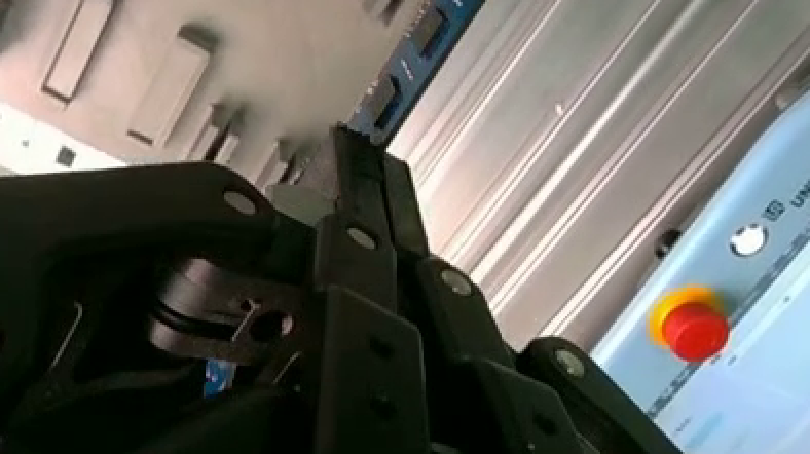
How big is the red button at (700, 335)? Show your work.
Actual span ≈ 3.2 cm
Endpoints: (668, 314), (723, 351)
Span in pixels = √((723 − 668)² + (351 − 314)²) = 66 px
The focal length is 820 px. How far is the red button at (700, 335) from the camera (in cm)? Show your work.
Distance from the camera = focal length × actual span ÷ span in pixels = 820 × 3.2 ÷ 66 = 39.8 cm
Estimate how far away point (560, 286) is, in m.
0.445
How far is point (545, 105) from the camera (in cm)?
39.5
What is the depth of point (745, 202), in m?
0.374
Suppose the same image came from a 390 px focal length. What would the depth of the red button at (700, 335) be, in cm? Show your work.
Distance from the camera = focal length × actual span ÷ span in pixels = 390 × 3.2 ÷ 66 = 18.9 cm
